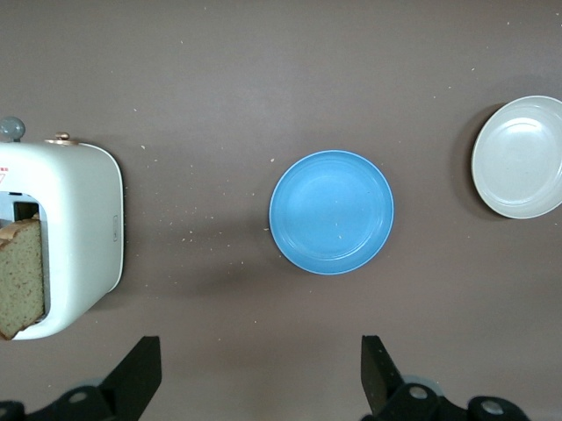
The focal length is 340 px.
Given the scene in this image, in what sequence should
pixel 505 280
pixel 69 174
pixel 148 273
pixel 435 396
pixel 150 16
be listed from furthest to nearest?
pixel 505 280
pixel 148 273
pixel 150 16
pixel 69 174
pixel 435 396

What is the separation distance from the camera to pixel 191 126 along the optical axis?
514mm

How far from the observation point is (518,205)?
22.43 inches

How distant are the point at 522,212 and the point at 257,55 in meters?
0.502

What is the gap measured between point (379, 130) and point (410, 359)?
41.4 cm

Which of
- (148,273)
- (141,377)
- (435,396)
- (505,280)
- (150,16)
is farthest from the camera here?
(505,280)

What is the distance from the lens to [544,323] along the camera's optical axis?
0.630 m

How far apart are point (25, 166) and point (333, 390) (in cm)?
57.9

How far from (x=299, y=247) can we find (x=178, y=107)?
0.285 m

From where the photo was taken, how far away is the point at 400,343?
0.610 meters

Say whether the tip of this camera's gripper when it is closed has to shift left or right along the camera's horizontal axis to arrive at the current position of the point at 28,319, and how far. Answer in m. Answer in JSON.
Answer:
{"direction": "left", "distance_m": 0.260}

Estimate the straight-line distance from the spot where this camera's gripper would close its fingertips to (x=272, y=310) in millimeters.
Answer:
425

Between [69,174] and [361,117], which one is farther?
[361,117]

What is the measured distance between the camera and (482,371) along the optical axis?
2.086ft

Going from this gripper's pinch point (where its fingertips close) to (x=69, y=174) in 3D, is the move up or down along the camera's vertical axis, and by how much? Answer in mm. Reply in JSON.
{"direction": "up", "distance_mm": 106}

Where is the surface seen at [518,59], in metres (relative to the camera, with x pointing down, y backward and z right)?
(-0.249, -0.542, 0.377)

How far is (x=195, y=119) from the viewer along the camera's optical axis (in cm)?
51.2

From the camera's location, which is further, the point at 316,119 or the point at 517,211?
the point at 517,211

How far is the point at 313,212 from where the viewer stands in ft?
1.800

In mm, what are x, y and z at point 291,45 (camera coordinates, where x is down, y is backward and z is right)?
(-254, -507, 12)

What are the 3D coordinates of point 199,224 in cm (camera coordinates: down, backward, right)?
(1.7, -54.0, -13.4)

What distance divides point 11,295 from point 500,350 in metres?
0.756

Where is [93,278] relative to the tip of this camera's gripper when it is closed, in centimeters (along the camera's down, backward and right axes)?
(2.0, -26.6, -23.2)

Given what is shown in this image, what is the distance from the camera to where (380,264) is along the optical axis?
580mm

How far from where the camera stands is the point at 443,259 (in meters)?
0.589

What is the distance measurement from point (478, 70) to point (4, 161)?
0.652 metres

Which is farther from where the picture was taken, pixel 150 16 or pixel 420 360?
pixel 420 360
